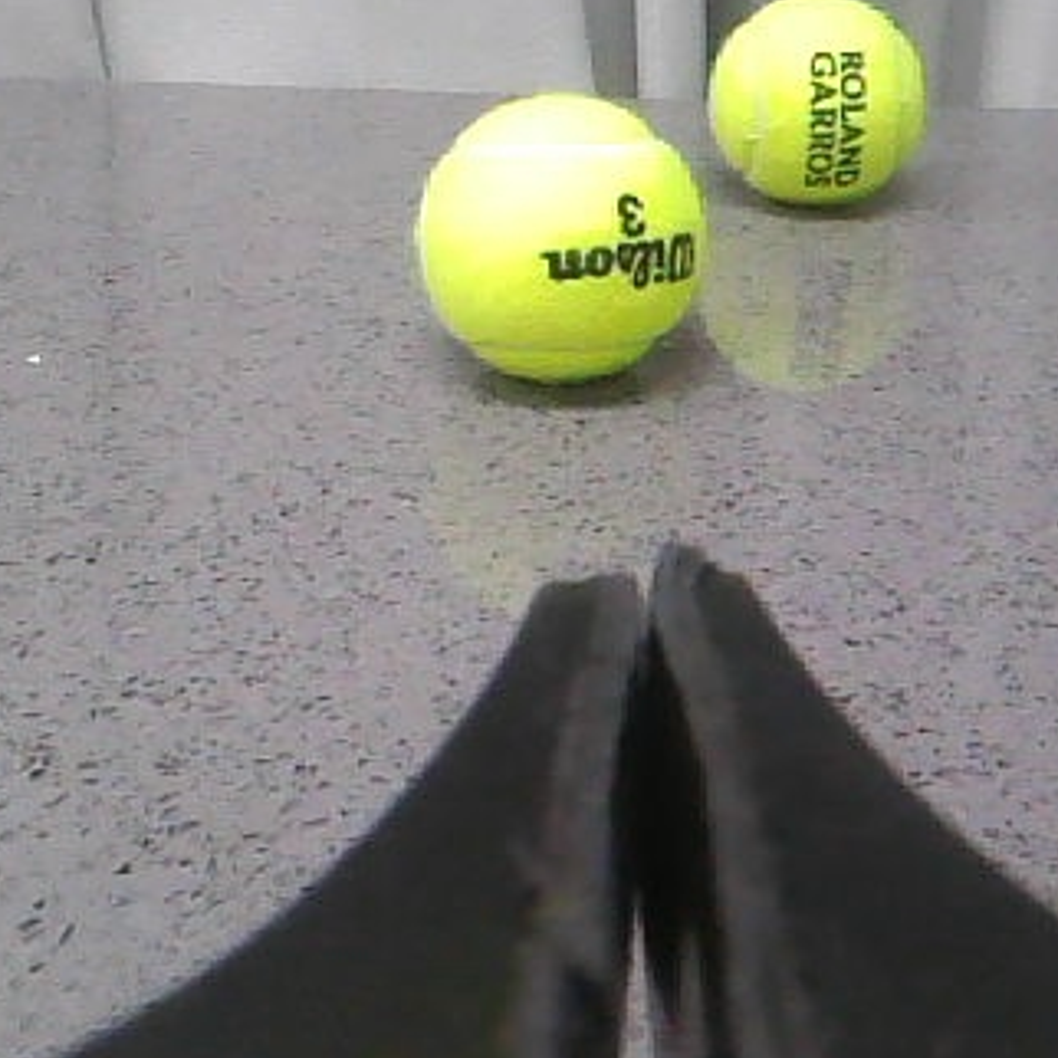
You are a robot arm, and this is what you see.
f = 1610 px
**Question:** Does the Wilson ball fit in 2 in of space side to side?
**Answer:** no

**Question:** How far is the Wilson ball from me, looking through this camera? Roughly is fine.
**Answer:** ~14 in

